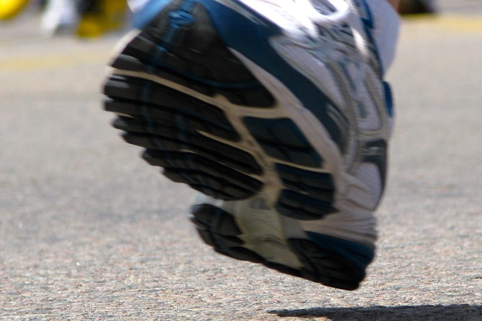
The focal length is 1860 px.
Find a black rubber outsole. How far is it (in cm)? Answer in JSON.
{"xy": [217, 139], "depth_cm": 90.3}
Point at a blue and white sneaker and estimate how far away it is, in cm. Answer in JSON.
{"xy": [265, 100], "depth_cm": 88.7}
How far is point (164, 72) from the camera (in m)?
0.88
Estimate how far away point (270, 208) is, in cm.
92.9
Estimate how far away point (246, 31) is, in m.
0.88
